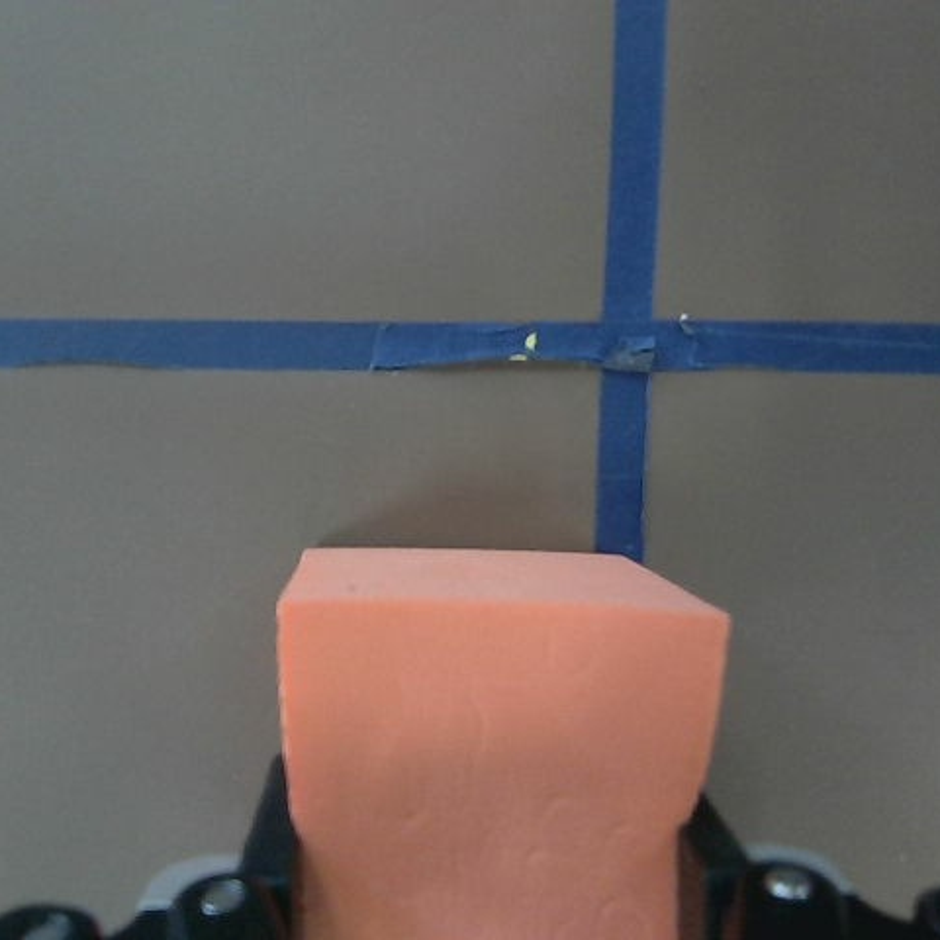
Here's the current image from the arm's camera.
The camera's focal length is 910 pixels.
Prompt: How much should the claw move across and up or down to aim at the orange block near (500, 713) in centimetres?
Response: right by 0.1 centimetres, up by 2.8 centimetres

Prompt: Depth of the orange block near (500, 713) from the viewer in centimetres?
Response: about 12.5 centimetres

